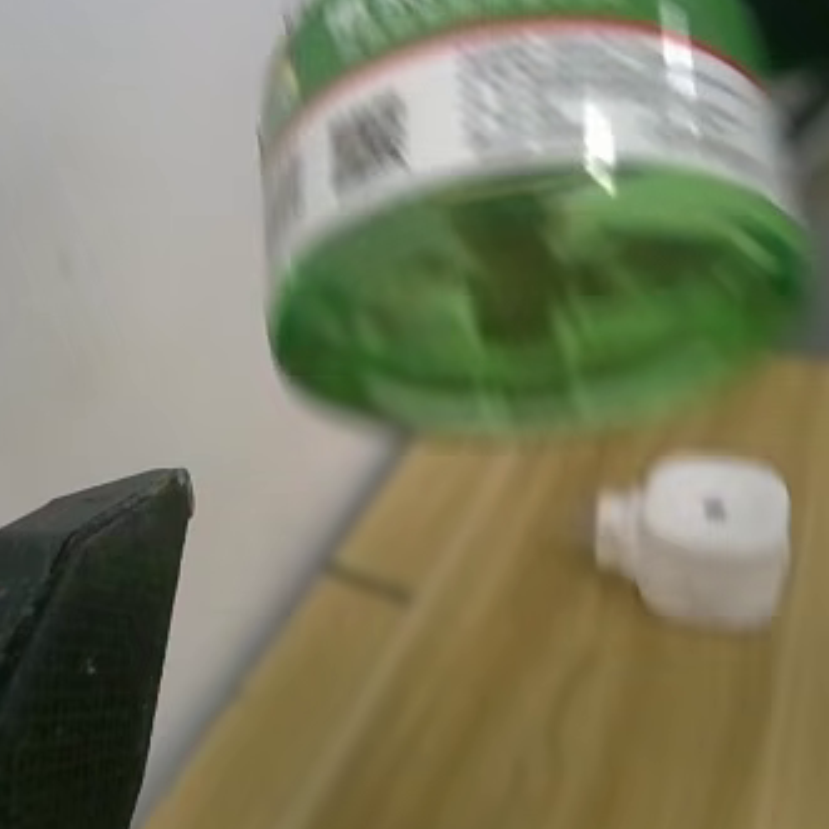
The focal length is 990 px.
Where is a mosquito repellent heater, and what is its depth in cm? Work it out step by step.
Position in the image: (702, 542)
Opposite edges: (591, 527), (790, 550)
Span in pixels = sqrt((790 - 591)**2 + (550 - 527)**2) = 200 px
Actual span ~ 7.5 cm
Distance from the camera = focal length * actual span / span in pixels = 990 * 7.5 / 200 = 37.1 cm
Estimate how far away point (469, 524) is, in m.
0.45
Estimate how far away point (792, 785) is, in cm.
31.6
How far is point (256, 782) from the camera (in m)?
0.34
